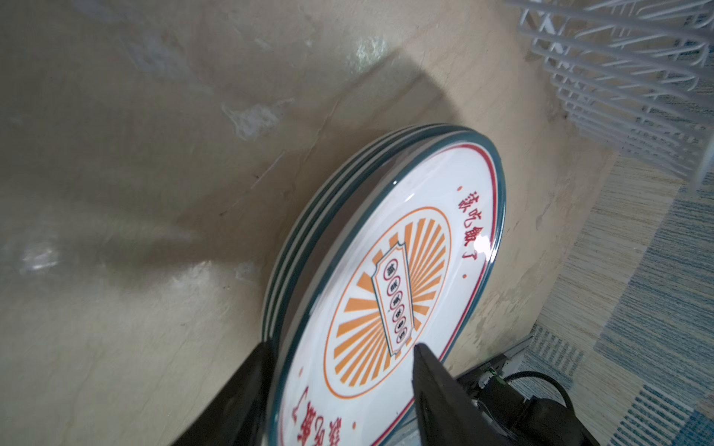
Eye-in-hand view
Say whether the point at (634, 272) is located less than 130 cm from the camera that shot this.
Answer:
yep
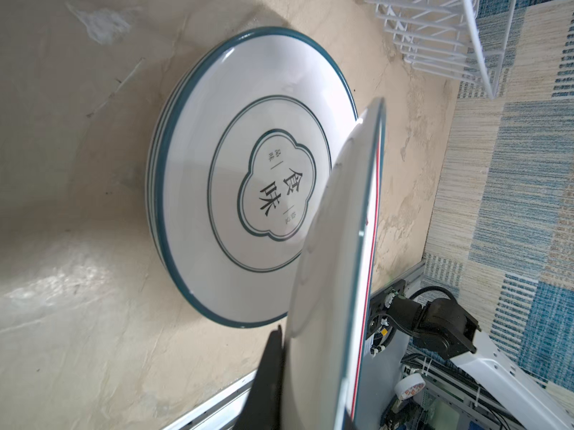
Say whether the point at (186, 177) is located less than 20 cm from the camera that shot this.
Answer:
yep
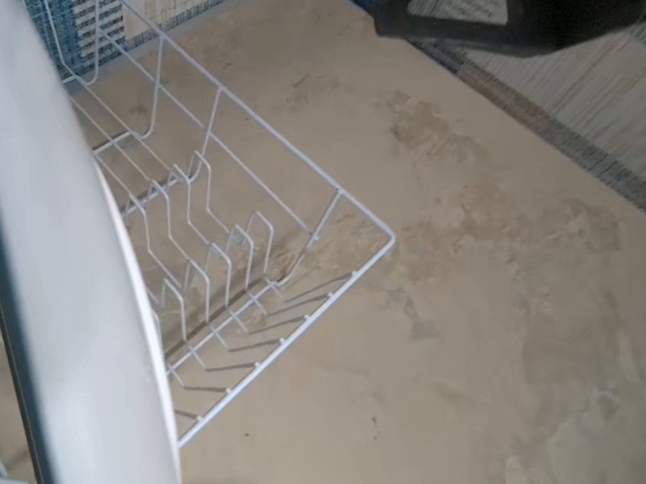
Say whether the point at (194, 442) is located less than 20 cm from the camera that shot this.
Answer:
nope
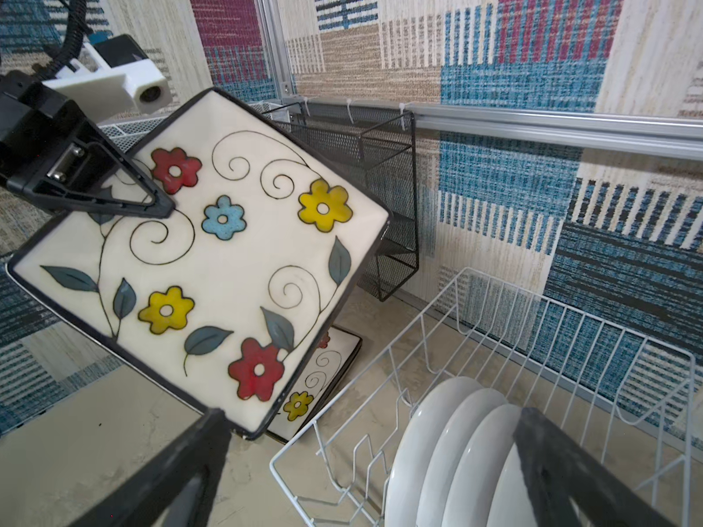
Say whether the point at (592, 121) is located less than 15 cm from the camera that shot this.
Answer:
nope
